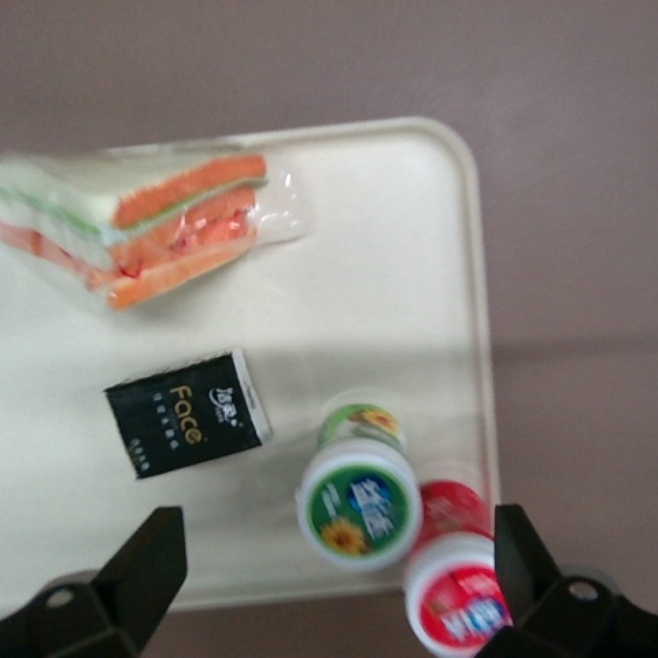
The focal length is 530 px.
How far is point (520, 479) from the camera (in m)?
0.32
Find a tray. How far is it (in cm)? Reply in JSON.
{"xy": [385, 246], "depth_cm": 29.7}
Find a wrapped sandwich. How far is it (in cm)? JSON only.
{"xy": [126, 222], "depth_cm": 19.8}
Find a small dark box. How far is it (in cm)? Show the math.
Pixel: (188, 411)
Endpoints: (119, 435), (254, 397)
Size in the image = √((254 - 119)² + (435 - 397)²) = 140 px
Physical size ≈ 7.5 cm
Distance = focal length × physical size / size in the image = 530 × 7.5 / 140 = 28.4 cm
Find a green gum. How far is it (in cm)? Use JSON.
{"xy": [359, 502], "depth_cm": 23.1}
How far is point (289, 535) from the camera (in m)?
0.32
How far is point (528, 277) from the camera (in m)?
0.30
